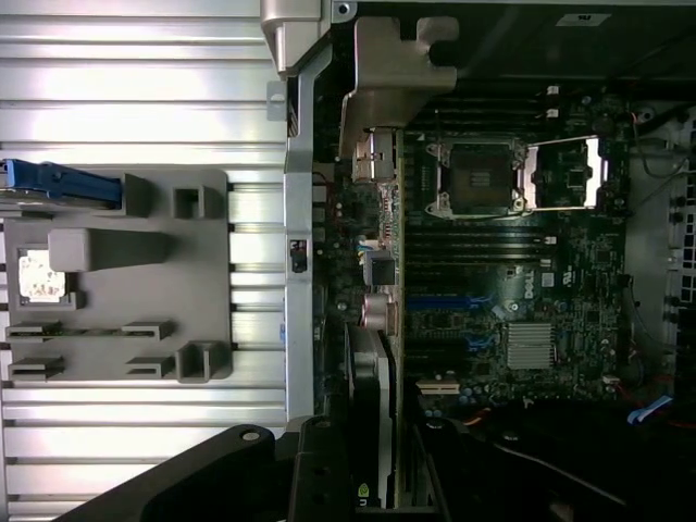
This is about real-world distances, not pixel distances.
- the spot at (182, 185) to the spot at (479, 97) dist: 11.1 in.
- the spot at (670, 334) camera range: 16.7 in.
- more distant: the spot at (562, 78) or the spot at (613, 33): The spot at (562, 78).
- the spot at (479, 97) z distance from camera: 15.6 in.
